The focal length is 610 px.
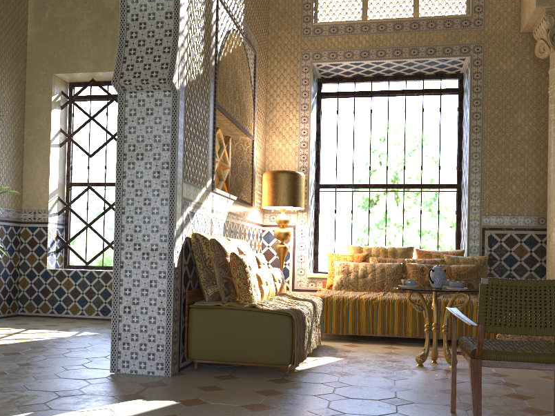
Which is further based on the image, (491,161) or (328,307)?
(491,161)

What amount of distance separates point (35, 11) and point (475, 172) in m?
9.33

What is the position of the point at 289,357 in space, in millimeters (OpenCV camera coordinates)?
(133, 1635, 6624)

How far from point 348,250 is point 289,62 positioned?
3.71 meters

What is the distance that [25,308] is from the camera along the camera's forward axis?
1223 cm

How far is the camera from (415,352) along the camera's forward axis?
8.76 meters

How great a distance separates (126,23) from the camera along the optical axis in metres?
6.84

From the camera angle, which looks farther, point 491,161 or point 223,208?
point 491,161

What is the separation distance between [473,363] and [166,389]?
2.90 meters

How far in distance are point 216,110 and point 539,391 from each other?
5.12 m

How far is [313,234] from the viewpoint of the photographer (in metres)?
12.1

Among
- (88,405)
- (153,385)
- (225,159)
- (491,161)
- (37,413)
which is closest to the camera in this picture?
(37,413)

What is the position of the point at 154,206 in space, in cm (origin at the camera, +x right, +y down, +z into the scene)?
(-134, -1, 663)

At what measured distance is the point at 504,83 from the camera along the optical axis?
10993 millimetres

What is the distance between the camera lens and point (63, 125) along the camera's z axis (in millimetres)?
12949

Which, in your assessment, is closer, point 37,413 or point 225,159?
point 37,413

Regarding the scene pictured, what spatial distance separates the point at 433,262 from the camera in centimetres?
1044

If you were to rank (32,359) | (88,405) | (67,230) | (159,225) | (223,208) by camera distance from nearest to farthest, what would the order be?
(88,405) < (159,225) < (32,359) < (223,208) < (67,230)

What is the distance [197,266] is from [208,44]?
9.42 ft

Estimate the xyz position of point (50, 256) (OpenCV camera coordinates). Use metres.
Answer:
(-4.66, 1.00, 12.34)

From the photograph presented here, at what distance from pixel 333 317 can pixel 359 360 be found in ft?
6.25

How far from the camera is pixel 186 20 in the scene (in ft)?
23.1

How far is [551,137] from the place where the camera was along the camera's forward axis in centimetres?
1006
